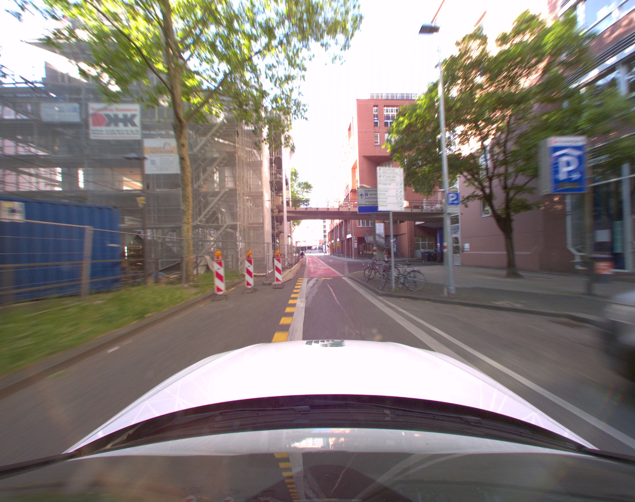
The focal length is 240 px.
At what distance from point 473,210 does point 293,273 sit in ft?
44.4

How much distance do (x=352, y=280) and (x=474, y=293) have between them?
227 inches

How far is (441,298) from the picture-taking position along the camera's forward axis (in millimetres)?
6989

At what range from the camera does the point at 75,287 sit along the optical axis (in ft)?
21.8

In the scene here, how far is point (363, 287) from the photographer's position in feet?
33.5

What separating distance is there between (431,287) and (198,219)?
40.4 feet

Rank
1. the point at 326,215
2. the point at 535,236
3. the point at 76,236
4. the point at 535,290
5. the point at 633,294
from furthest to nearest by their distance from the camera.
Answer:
1. the point at 326,215
2. the point at 535,236
3. the point at 535,290
4. the point at 76,236
5. the point at 633,294

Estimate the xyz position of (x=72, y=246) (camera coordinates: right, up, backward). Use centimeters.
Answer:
(-697, 9, -664)

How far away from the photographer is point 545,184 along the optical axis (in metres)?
6.51

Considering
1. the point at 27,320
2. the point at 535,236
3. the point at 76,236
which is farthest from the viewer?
the point at 535,236

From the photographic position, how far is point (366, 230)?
130ft

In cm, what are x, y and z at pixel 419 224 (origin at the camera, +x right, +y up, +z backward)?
(1326, 339, -3226)

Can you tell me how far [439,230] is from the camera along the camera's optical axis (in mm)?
32323

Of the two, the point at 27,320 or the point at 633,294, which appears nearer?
the point at 633,294

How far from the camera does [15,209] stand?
229 inches

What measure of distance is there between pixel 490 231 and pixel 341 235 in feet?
130

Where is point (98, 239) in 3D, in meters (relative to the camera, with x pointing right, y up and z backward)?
(-6.62, 0.31, -7.05)

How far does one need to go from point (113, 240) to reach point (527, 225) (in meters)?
18.5

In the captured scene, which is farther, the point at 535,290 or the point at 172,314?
the point at 535,290

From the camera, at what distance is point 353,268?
66.2ft

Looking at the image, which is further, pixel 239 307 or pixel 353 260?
pixel 353 260

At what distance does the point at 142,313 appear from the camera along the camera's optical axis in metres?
5.26

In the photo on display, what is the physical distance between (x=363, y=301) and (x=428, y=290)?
2.78 metres
